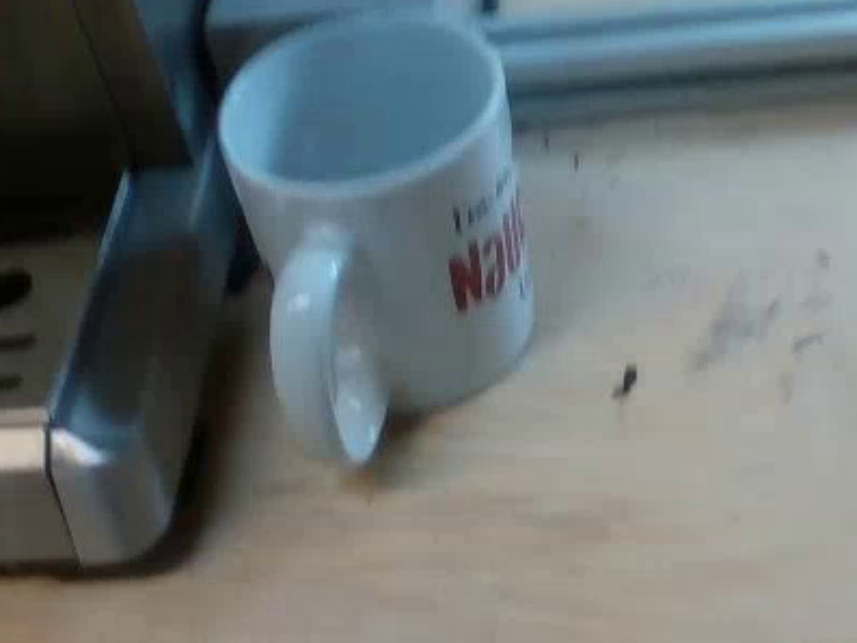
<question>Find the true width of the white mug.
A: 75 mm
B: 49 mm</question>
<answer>A</answer>
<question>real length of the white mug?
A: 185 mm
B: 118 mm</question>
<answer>B</answer>
